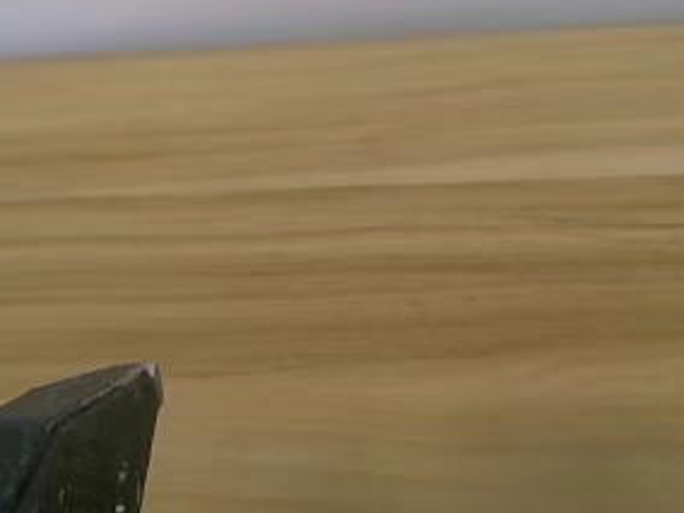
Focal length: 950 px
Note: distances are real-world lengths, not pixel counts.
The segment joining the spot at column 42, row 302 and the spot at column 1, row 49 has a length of 10 cm.
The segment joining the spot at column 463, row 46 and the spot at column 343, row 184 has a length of 6 cm.
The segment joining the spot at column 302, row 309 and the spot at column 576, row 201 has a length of 6 cm.
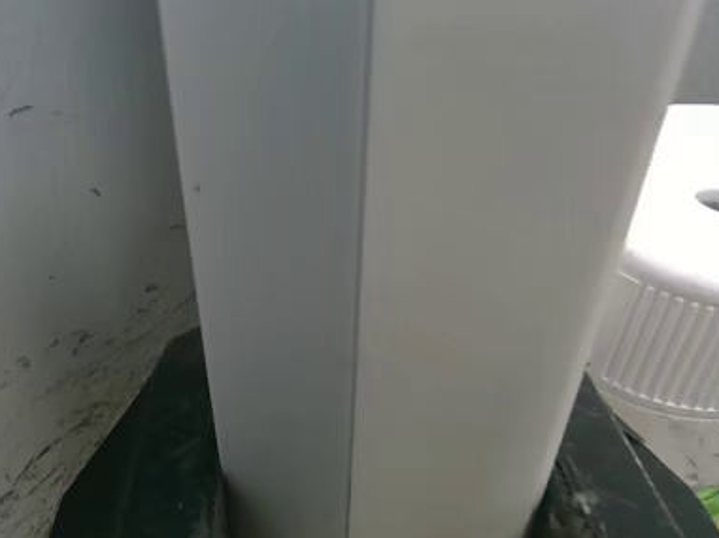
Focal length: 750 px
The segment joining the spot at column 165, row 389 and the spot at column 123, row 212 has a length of 2 cm.
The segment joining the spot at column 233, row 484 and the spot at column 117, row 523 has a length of 1 cm.
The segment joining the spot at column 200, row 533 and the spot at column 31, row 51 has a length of 4 cm.
